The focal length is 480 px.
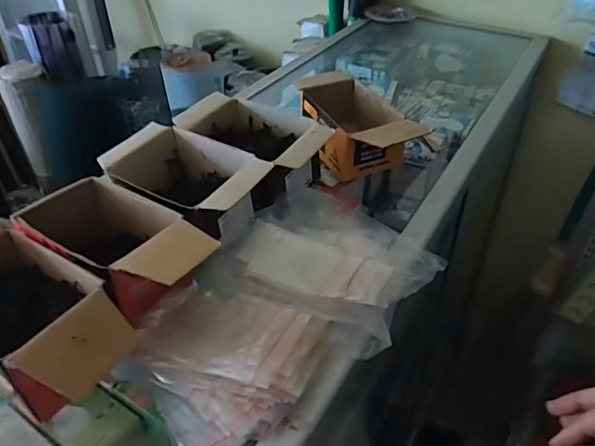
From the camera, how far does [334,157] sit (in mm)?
601

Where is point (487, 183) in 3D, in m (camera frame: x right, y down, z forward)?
(0.532, -0.110, 1.326)

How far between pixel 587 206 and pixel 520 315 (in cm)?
43.0

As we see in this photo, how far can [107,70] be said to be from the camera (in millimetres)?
1724

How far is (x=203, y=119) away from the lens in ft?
1.834

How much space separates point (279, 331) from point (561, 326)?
1290 millimetres

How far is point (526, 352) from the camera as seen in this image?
146.4 cm

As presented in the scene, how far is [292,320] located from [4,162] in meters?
2.447

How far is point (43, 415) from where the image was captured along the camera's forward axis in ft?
1.175

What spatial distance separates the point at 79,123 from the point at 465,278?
125.2 cm

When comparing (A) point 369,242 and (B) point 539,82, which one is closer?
(A) point 369,242

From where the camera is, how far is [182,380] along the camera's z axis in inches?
14.40

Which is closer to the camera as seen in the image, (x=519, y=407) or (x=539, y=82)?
(x=539, y=82)

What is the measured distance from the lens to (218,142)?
0.505m

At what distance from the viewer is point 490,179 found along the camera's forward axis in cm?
131.9

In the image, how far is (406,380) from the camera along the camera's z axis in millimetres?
1437

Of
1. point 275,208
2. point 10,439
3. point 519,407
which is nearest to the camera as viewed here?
point 10,439

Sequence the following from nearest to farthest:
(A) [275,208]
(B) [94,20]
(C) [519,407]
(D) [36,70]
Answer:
1. (A) [275,208]
2. (D) [36,70]
3. (C) [519,407]
4. (B) [94,20]

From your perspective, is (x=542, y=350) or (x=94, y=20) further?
(x=94, y=20)

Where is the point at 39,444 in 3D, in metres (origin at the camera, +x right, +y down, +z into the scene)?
(-0.219, 0.189, 0.421)

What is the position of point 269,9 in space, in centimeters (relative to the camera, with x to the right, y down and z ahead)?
(-8.8, -67.9, 153.6)

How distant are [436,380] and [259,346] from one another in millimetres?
1306

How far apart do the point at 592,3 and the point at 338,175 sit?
645 millimetres
